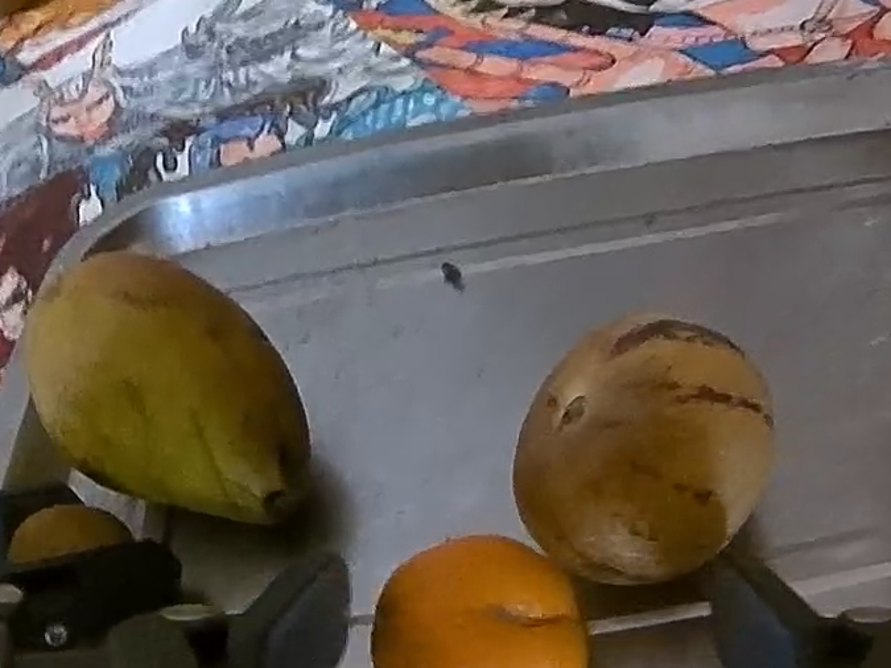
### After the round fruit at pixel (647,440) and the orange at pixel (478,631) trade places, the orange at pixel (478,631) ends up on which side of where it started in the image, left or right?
Right

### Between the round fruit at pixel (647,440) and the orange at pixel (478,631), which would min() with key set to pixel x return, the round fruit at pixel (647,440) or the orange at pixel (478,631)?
The orange

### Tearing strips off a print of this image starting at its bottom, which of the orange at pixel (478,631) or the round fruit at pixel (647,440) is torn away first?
The orange

